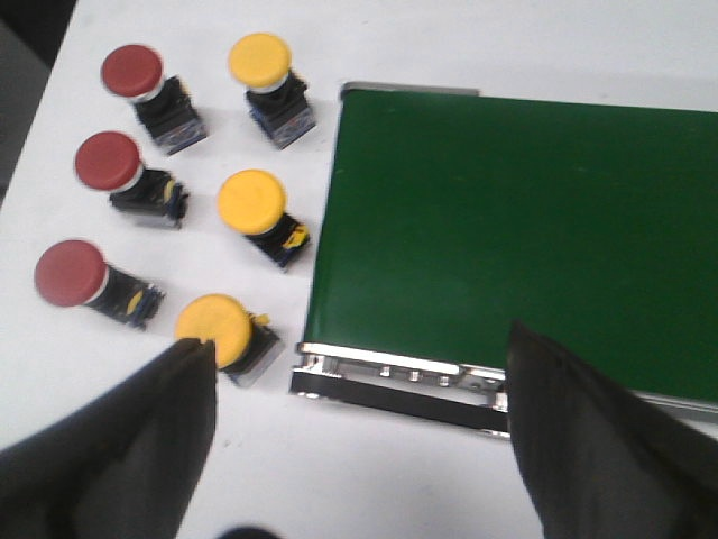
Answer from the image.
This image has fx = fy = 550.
Which sits in front relative to the camera, the green flat conveyor belt at (517, 235) or the white tabletop at (249, 464)?
Answer:
The green flat conveyor belt, I think.
Which sits in front relative to the camera, the surface at (63, 172) or the surface at (611, 356)?
Answer:
The surface at (611, 356), I think.
Which sits in front relative to the camera, the surface at (281, 514) or the surface at (76, 195)?
Answer:
The surface at (281, 514), I think.
Which sits in front relative to the camera, the surface at (256, 71) or the surface at (120, 419)?
Answer:
The surface at (120, 419), I think.
